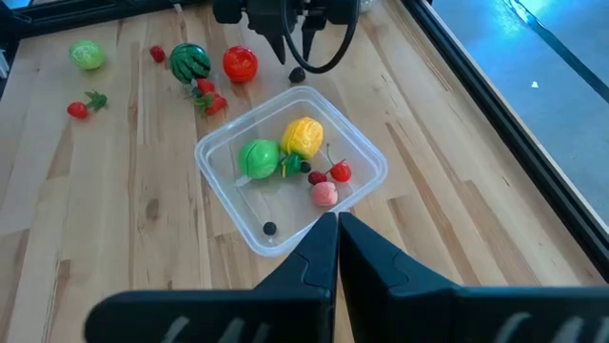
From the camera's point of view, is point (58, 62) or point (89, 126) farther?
point (58, 62)

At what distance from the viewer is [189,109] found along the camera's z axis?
0.470m

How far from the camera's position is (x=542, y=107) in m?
1.421

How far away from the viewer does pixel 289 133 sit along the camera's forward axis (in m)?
0.395

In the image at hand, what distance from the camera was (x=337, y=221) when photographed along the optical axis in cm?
9.8

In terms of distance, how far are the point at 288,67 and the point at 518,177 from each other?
365 millimetres

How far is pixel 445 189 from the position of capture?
390mm

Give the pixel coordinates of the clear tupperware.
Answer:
(214, 144)

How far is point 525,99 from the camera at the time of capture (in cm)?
144.5

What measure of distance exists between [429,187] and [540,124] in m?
1.344

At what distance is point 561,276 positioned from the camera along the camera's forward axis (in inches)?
13.18

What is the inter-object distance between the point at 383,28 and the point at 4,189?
618 mm

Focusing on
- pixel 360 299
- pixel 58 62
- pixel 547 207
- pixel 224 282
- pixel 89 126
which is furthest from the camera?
pixel 58 62

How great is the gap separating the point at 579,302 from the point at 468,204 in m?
0.381

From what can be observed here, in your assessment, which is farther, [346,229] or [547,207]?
[547,207]

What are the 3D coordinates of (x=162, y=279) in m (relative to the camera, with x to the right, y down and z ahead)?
(-0.166, 0.121, 0.351)

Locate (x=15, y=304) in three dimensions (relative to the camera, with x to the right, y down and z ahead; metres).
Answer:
(-0.326, 0.146, 0.344)

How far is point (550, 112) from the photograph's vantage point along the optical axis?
1.405 metres
